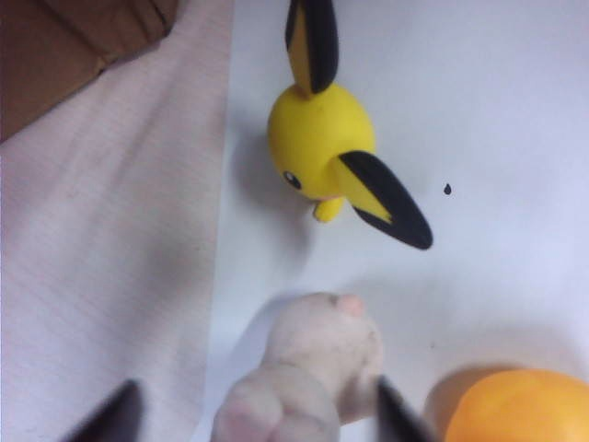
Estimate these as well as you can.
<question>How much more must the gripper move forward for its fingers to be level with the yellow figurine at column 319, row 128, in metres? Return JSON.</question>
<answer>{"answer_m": 0.036}</answer>
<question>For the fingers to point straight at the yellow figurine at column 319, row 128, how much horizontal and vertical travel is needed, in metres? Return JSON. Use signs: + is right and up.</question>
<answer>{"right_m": 0.013, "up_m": 0.048}</answer>
